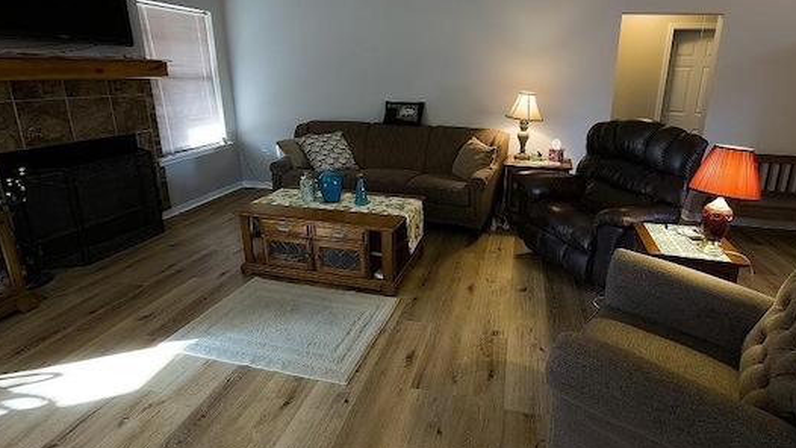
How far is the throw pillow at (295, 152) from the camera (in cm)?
403.1
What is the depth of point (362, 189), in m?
2.931
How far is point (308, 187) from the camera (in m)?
2.980
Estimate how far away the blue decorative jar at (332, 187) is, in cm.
293.8
